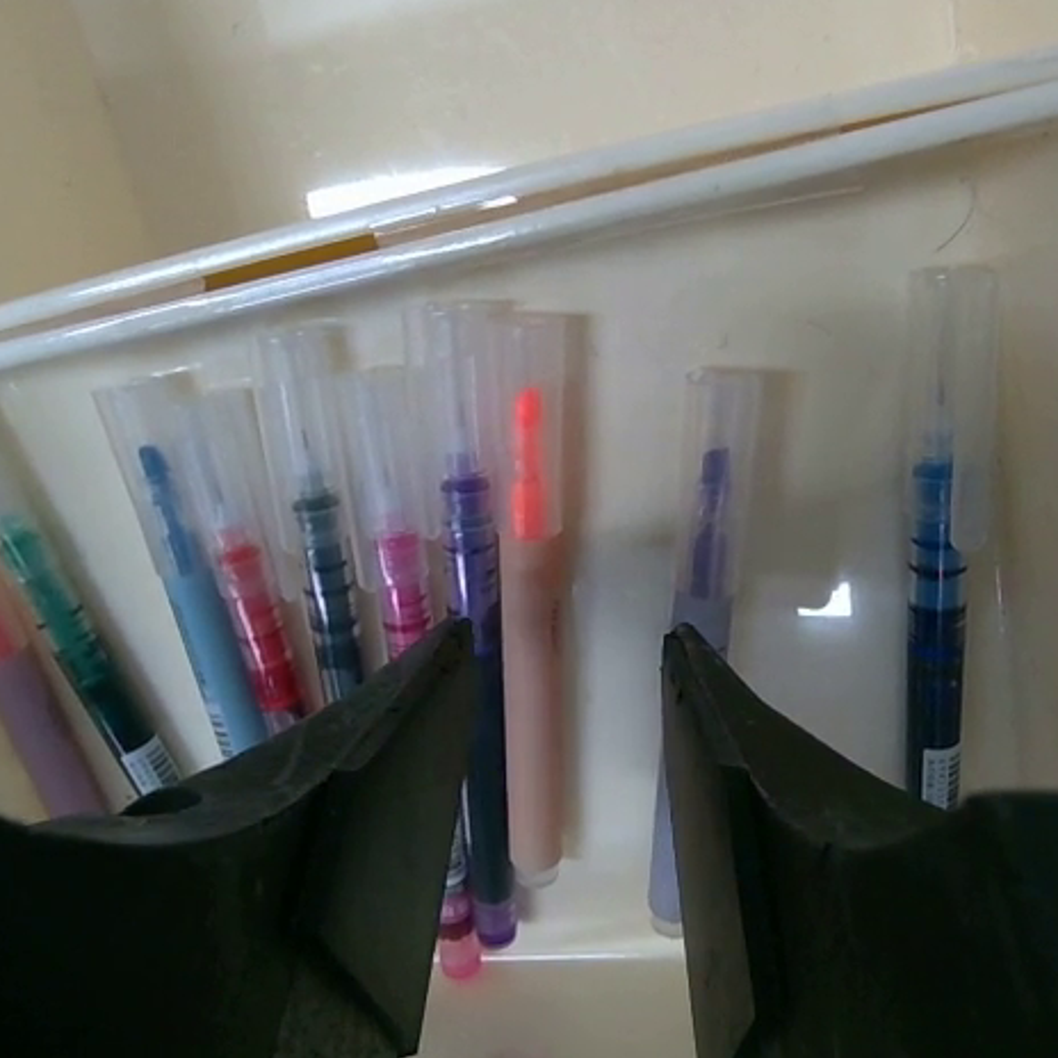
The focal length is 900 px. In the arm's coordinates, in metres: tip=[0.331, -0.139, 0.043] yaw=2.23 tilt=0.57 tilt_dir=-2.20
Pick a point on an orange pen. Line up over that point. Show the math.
Orange pen: at (530, 555)
Where the gripper would land: (590, 589)
Gap right in the picture ~ -0.010 m
Gap up in the picture ~ 0.008 m
Picture right, in the arm's axes = (cos(yaw), sin(yaw)) = (cos(2.23), sin(2.23)) = (-0.612, 0.790)
Picture up, in the arm's axes = (-sin(yaw), cos(yaw)) = (-0.790, -0.612)
Move = gap right * picture right + gap up * picture up = -0.010 * (-0.612, 0.790) + 0.008 * (-0.790, -0.612) = (0.000, -0.013) m
Target = tip + move = (0.331, -0.139) + (0.000, -0.013) = (0.331, -0.152) m
Distance to move = sqrt(0.000**2 + (-0.013)**2) = 0.013 m
Already lined up (within 0.02 m)? 0.013 < 0.02, so yes
